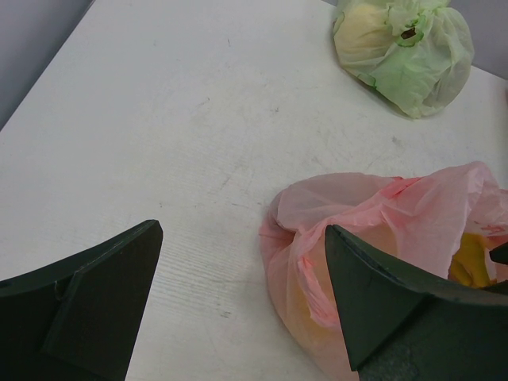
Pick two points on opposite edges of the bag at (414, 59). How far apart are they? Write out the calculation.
True span ≈ 18.7 cm
Edge pixels: (339, 59), (471, 59)
Span in pixels = 471 − 339 = 132 px
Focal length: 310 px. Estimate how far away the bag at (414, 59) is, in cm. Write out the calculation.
Depth = focal length × true span / span in pixels = 310 × 18.7 / 132 = 43.9 cm
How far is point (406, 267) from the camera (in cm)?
9.2
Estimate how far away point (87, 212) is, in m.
0.321
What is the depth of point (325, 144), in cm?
43.6
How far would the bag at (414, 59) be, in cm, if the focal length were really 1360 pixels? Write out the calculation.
Depth = focal length × true span / span in pixels = 1360 × 18.7 / 132 = 192.7 cm
